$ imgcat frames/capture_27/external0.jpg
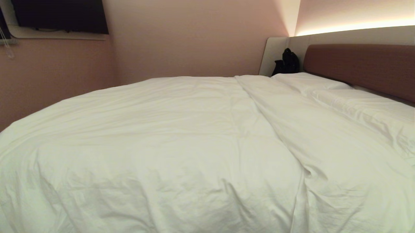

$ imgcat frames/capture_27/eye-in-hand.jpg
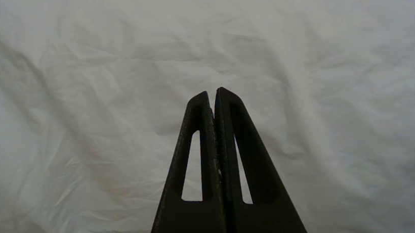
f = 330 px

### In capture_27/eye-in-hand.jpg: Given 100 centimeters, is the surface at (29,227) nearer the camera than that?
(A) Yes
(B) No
(A) Yes

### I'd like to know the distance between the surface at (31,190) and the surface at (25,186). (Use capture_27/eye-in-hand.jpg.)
1.0 centimeters

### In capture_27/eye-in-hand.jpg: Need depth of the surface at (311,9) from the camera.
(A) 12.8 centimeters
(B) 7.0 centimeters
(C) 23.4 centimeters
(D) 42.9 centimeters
(D) 42.9 centimeters

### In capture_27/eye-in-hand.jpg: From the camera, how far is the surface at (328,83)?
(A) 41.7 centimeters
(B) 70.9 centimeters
(A) 41.7 centimeters

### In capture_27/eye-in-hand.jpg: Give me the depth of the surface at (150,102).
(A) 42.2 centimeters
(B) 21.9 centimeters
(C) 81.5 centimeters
(A) 42.2 centimeters

